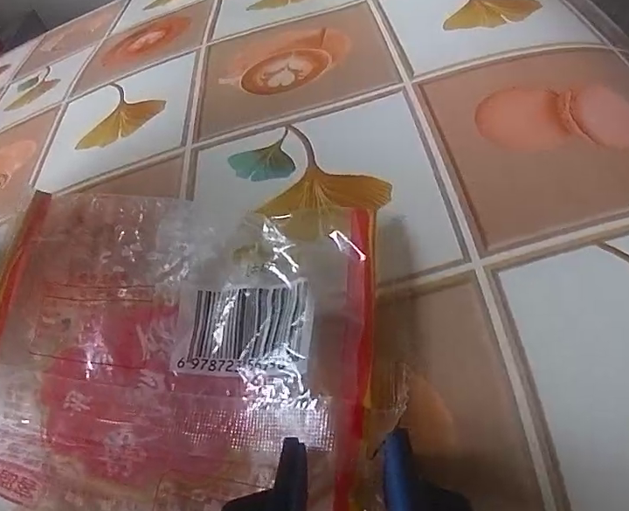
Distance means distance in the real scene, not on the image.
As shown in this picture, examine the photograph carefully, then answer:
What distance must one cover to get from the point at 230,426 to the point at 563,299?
0.098 m

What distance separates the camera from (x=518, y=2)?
242 mm

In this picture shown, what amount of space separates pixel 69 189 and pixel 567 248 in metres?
0.220

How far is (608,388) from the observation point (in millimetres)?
117

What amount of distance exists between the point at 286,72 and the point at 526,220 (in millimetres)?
147

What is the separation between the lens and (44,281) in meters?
0.186

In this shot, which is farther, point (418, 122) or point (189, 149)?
point (189, 149)

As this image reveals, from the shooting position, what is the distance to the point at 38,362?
169mm

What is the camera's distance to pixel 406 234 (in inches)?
6.59

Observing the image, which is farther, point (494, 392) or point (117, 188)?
point (117, 188)

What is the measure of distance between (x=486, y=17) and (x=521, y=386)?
191 mm

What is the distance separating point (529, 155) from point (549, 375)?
0.082 metres

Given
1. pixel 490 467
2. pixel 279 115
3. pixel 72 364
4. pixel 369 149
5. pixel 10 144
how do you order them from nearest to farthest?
pixel 490 467, pixel 72 364, pixel 369 149, pixel 279 115, pixel 10 144

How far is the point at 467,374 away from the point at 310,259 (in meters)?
0.059

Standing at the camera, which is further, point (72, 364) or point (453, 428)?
point (72, 364)

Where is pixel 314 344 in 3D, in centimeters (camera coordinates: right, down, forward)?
(0.0, 2.4, 14.6)

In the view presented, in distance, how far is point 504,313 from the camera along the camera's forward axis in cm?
14.0

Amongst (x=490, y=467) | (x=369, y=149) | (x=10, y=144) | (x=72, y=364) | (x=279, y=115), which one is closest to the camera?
(x=490, y=467)

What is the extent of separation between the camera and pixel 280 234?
0.576 feet

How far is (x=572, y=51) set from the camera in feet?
0.676

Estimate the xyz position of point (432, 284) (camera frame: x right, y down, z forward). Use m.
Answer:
(0.034, 0.008, 0.153)

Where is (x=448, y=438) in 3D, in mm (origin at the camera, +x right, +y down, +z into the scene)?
(33, 45, 123)

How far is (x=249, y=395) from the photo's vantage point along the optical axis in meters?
0.143
